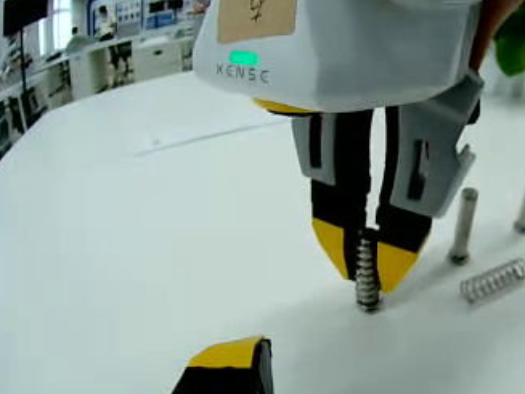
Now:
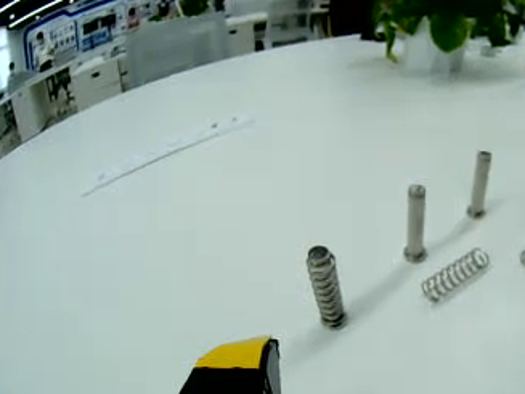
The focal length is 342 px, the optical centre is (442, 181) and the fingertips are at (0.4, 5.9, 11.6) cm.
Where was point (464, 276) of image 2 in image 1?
[502, 284]
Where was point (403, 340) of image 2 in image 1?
[436, 334]
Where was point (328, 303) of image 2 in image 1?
[366, 285]
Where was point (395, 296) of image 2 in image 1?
[434, 293]
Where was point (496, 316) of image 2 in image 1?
out of view
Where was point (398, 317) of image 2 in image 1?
[435, 314]
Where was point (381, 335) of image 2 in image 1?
[415, 328]
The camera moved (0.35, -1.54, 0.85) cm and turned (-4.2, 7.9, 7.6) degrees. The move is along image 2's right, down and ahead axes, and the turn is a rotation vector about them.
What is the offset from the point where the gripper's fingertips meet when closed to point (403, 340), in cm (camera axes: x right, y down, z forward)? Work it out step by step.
In image 1: (436, 334)
Lens distortion: too large to triangulate
Depth ≈ 19.0 cm
Right of the camera ≈ -2.3 cm
Down from the camera ≈ 9.6 cm
Offset = (right, down, depth) - fingertips = (-2.3, 9.6, 19.0) - (0.4, 5.9, 11.6) = (-2.7, 3.7, 7.4) cm
Would closing now pinch that exact spot? no
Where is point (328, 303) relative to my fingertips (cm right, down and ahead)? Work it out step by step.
In image 1: (366, 285)
Lens distortion: too large to triangulate
Depth ≈ 17.9 cm
Right of the camera ≈ -6.5 cm
Down from the camera ≈ 6.9 cm
Offset = (right, down, depth) - fingertips = (-6.5, 6.9, 17.9) - (0.4, 5.9, 11.6) = (-6.9, 1.0, 6.3) cm
Would closing now pinch that exact spot? no
